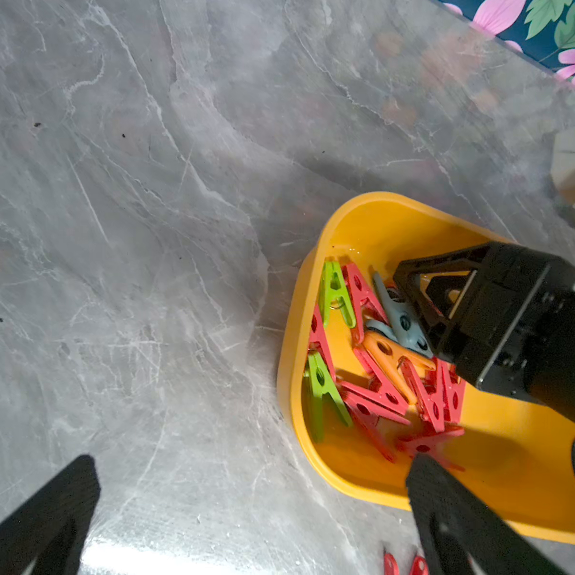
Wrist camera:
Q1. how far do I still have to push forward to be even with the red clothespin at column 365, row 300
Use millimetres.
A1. The forward offset of the red clothespin at column 365, row 300 from the gripper's fingertips along the gripper's pointing direction is 143 mm.

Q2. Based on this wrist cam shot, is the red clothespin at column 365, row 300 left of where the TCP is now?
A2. no

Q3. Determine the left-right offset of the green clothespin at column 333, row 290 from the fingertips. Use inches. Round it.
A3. The horizontal offset in the image from the tool tip to the green clothespin at column 333, row 290 is 2 in to the right.

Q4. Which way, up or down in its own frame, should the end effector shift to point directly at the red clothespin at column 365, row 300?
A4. For pointing at the red clothespin at column 365, row 300, the required vertical shift in the gripper's own frame is down.

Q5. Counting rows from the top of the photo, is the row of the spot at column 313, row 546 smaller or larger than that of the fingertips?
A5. The row number is larger for the spot at column 313, row 546.

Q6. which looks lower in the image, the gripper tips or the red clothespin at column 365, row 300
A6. The gripper tips are lower in the image.

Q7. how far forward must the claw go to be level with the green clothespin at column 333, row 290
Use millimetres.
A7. The axial distance from the jaws to the green clothespin at column 333, row 290 is 145 mm.

